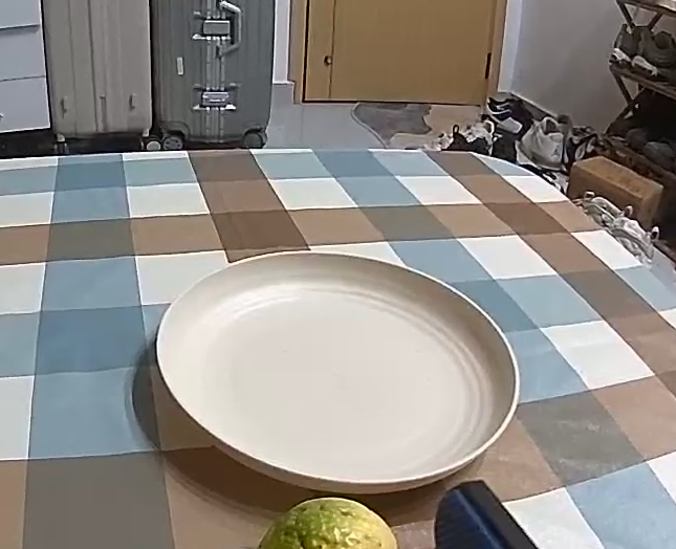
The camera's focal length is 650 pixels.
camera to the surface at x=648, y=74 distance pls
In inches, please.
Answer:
~64.8 inches
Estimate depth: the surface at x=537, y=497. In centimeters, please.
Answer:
~30.6 centimeters
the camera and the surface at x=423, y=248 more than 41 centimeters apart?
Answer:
yes
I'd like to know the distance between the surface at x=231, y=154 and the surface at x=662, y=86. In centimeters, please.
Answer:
~147.8 centimeters
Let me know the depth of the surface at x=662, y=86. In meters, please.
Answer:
~1.608 meters
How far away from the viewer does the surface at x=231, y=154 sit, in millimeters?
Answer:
~650 millimeters
